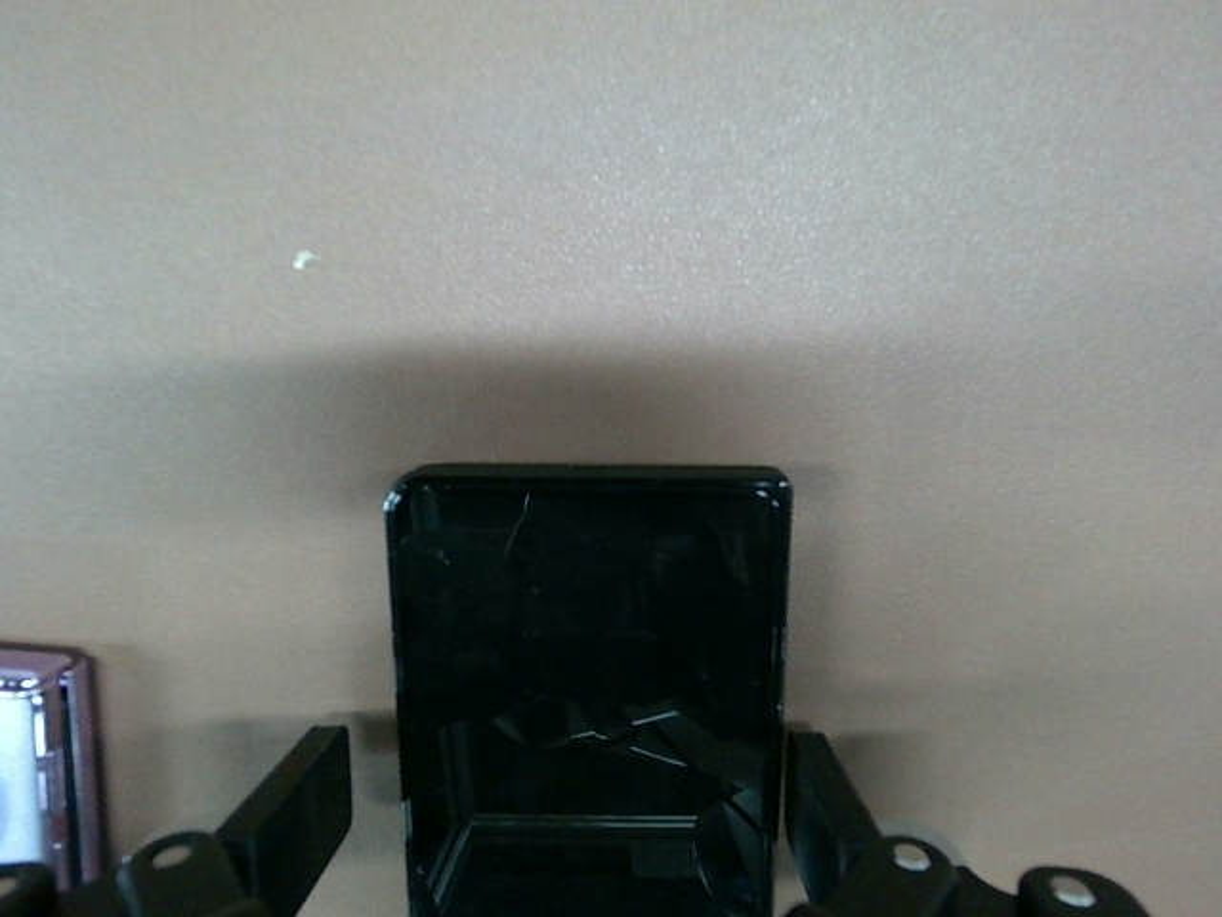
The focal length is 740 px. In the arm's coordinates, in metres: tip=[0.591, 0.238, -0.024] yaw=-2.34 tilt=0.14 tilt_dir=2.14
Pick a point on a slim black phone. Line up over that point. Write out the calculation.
Slim black phone: pixel (587, 616)
Spot straight below the gripper: (570, 746)
Offset right in the picture ≈ 0.007 m
Offset up in the picture ≈ 0.043 m
Picture right, in the arm's axes = (cos(yaw), sin(yaw)) = (cos(-2.34), sin(-2.34)) = (-0.696, -0.718)
Picture up, in the arm's axes = (-sin(yaw), cos(yaw)) = (0.718, -0.696)
Move = offset right × picture right + offset up × picture up = 0.007 × (-0.696, -0.718) + 0.043 × (0.718, -0.696) = (0.026, -0.035) m
Target = tip + move = (0.591, 0.238) + (0.026, -0.035) = (0.617, 0.203) m
Length of the move = √(0.026² + (-0.035)²) = 0.044 m
Lined up before moving (within 0.02 m)? 0.044 ≥ 0.02, so no
